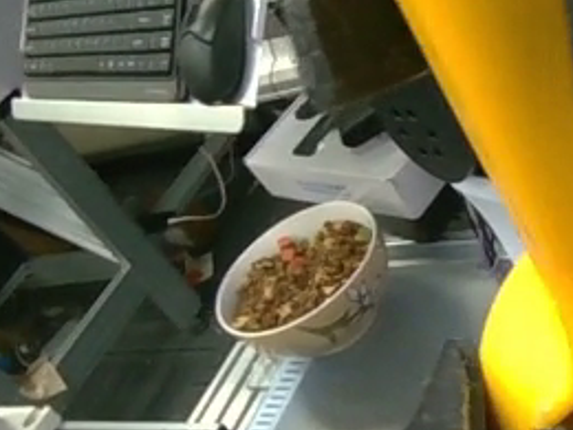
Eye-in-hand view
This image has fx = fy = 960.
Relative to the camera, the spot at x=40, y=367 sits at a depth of 222.3 cm.
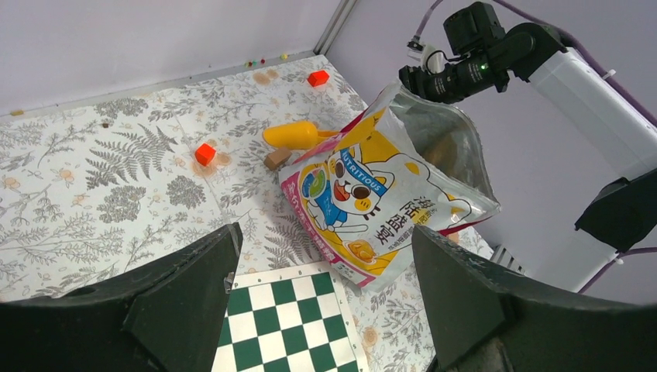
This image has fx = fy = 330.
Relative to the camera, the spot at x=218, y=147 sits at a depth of 61.8 cm.
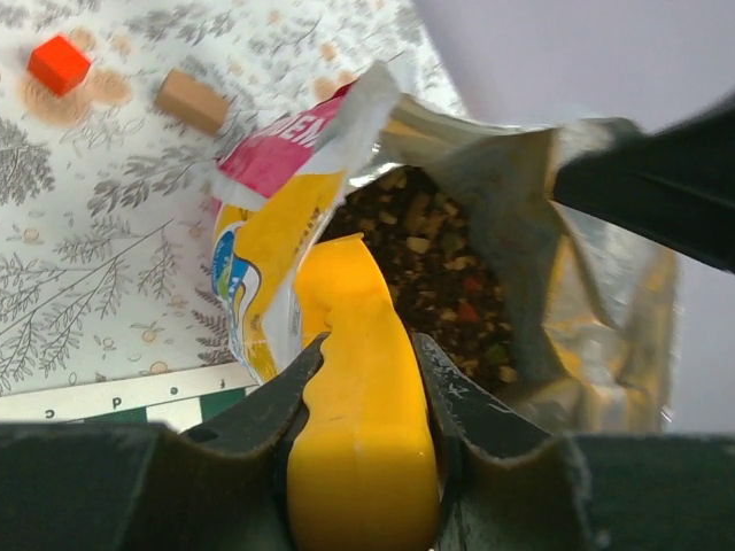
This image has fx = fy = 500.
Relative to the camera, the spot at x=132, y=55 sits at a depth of 39.5 cm.
